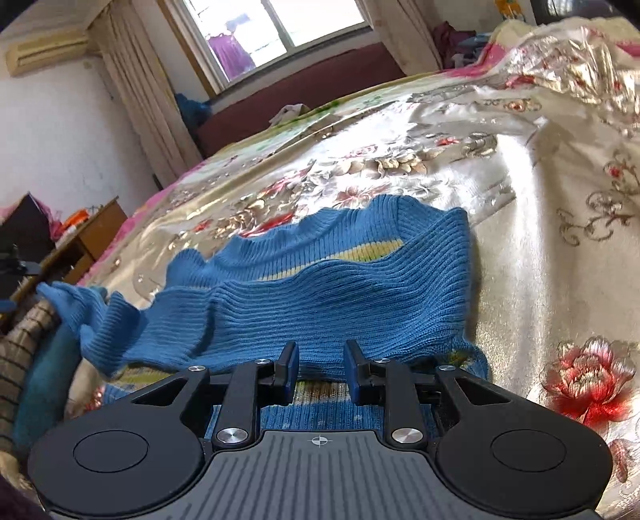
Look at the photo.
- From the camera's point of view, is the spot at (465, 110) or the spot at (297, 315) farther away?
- the spot at (465, 110)
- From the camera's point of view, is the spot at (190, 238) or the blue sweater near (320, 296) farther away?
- the spot at (190, 238)
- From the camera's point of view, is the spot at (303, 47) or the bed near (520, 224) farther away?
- the spot at (303, 47)
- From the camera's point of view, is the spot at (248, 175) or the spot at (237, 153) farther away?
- the spot at (237, 153)
